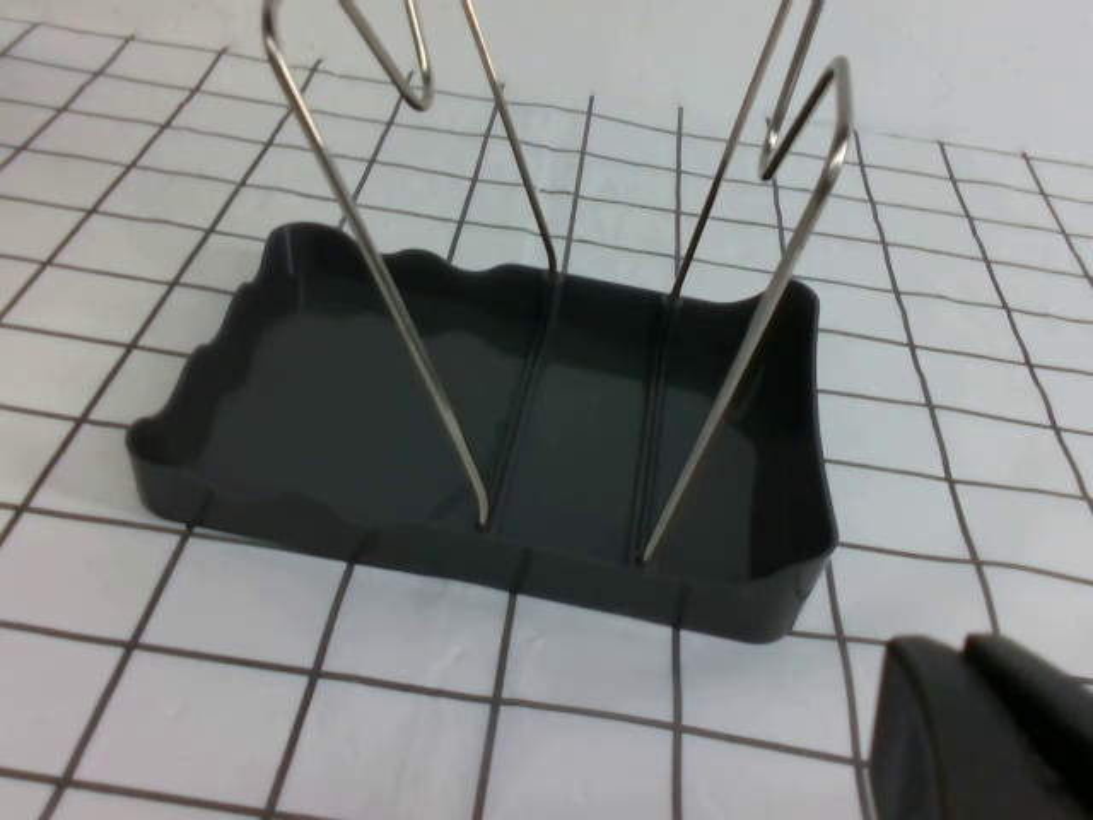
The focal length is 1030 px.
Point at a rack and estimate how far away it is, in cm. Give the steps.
Pixel: (342, 412)
Opposite edges: (234, 299), (815, 321)
Size in pixels = sqrt((815 - 234)**2 + (321 - 299)**2) = 581 px
Actual size ~ 23.0 cm
Distance from the camera = focal length * actual size / size in pixels = 1030 * 23.0 / 581 = 40.8 cm
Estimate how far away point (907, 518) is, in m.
0.383
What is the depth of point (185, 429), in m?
0.356
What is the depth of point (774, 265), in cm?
49.6
